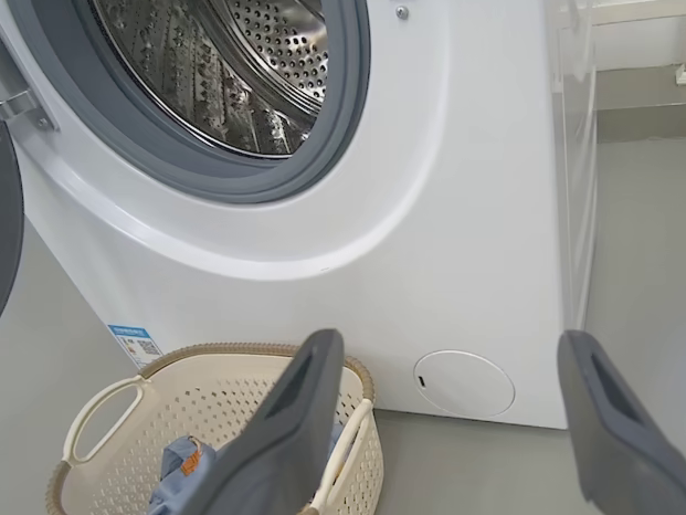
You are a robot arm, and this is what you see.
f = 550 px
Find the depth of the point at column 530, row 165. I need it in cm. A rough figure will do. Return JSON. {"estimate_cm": 37}
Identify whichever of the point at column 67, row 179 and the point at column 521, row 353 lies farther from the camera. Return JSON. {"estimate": "point at column 67, row 179"}
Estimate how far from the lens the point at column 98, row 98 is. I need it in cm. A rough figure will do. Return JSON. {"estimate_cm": 54}
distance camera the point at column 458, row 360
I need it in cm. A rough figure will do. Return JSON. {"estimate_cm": 52}
